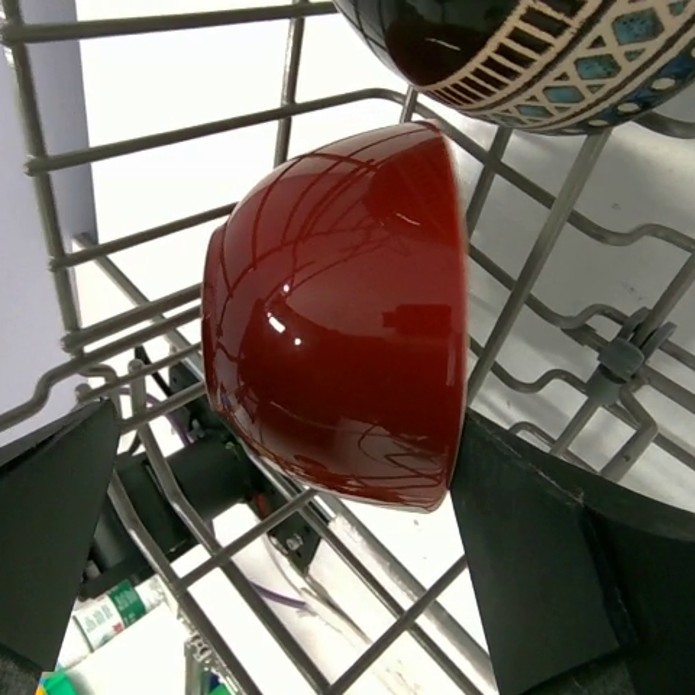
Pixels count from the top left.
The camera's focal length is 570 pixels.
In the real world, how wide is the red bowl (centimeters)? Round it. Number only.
6
